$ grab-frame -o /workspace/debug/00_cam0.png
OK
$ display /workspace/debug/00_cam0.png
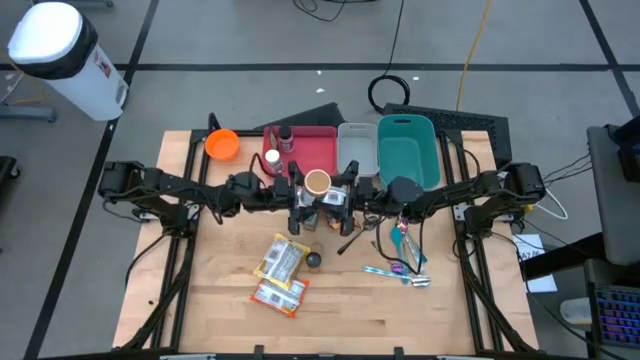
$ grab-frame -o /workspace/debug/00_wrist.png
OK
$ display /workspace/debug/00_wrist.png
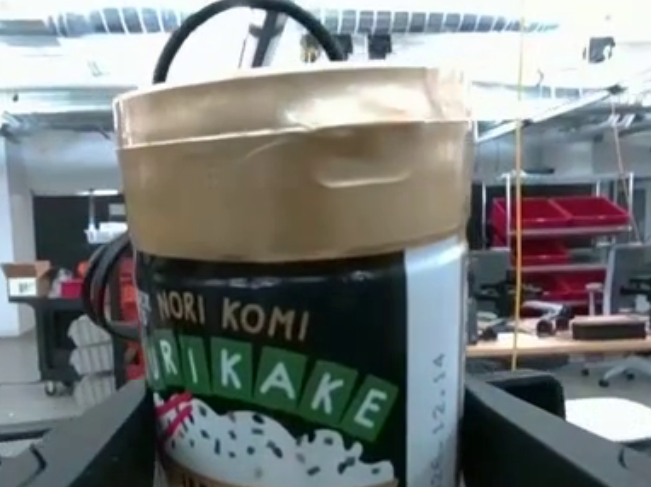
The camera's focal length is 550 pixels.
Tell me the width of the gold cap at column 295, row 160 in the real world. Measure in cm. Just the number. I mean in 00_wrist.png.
2.3

